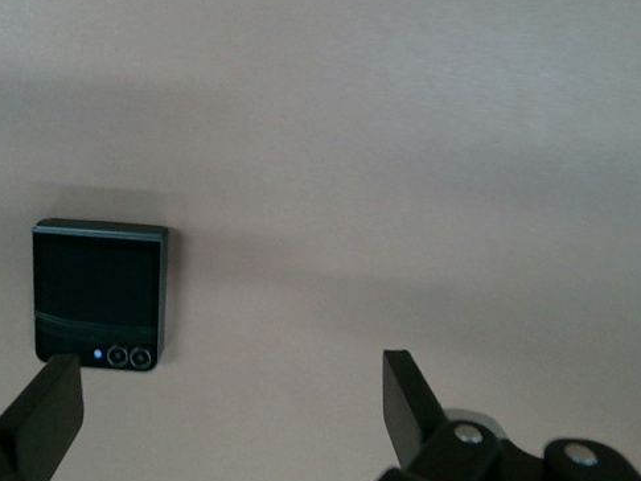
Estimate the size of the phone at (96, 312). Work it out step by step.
Physical size ≈ 8.4 cm
Endpoints: (94, 366), (101, 221)
Apparent size = √((101 - 94)² + (366 - 221)²) = 145 px
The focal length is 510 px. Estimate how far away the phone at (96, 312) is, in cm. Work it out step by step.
Depth = focal length · physical size / apparent size = 510 · 8.4 / 145 = 29.5 cm
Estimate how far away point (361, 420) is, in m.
0.305
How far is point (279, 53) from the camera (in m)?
0.268
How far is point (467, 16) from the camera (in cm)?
26.4
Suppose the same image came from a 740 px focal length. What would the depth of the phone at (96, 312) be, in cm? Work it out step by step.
Depth = focal length · physical size / apparent size = 740 · 8.4 / 145 = 42.9 cm
